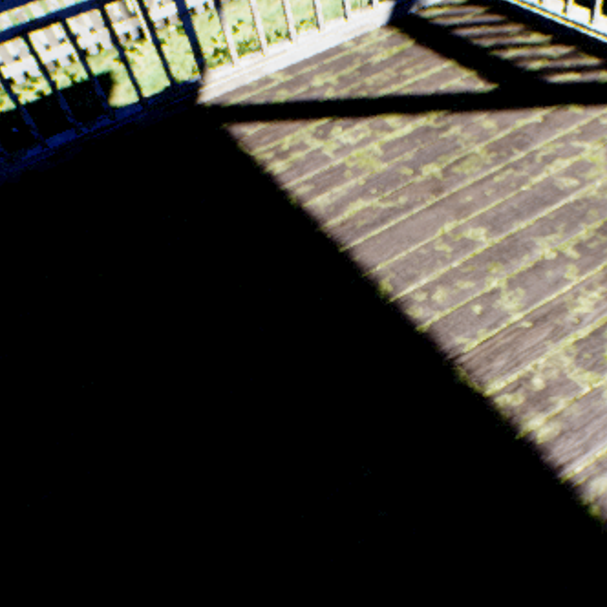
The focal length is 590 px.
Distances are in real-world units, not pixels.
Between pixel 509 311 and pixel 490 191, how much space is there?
0.96 meters

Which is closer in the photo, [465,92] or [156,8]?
[465,92]

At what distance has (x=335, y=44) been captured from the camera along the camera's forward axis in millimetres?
5110

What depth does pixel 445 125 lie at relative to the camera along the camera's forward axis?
4.03m

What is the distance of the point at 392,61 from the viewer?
4.76 m

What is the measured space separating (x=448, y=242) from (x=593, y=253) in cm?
76

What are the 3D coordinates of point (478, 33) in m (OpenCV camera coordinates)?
(1.43, -2.15, 4.80)

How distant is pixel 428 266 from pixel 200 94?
2.63 meters

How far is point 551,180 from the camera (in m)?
3.43

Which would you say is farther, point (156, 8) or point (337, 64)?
point (156, 8)

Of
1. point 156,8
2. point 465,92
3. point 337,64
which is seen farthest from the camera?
point 156,8

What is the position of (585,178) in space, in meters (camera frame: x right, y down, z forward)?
(1.68, -0.74, 3.38)

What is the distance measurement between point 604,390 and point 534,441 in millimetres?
411

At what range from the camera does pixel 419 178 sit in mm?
3693

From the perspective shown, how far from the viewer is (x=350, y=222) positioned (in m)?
3.54

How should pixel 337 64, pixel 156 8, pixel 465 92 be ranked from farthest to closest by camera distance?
pixel 156 8, pixel 337 64, pixel 465 92

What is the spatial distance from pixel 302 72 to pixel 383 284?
2.52 meters

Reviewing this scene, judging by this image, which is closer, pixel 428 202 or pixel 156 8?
pixel 428 202

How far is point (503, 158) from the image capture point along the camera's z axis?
3663 millimetres

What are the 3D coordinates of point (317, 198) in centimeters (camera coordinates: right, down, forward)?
(11, -65, 376)

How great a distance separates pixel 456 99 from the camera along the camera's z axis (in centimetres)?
421

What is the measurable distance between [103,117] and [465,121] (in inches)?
108

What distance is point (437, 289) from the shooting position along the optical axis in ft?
9.94
